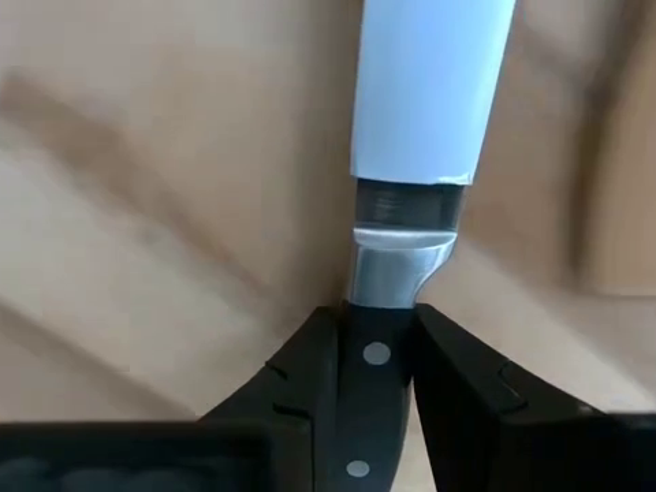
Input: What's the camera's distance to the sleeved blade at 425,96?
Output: 0.080 m
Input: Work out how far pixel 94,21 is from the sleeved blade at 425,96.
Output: 0.068 m
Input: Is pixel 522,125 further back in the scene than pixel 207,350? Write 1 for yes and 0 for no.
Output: 0
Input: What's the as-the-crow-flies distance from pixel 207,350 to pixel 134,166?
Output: 0.053 m
